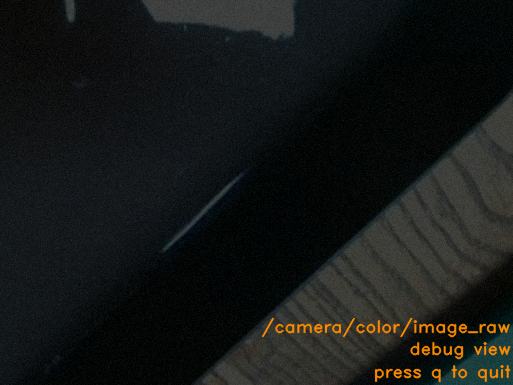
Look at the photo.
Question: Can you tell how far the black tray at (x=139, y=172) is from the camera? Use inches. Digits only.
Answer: 6.7

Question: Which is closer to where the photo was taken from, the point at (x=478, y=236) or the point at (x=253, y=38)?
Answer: point at (x=253, y=38)

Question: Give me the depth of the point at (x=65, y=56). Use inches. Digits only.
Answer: 5.9

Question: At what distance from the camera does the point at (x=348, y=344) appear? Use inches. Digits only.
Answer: 9.5

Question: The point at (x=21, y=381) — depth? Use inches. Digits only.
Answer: 7.3

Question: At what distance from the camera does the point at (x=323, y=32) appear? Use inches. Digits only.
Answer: 6.8

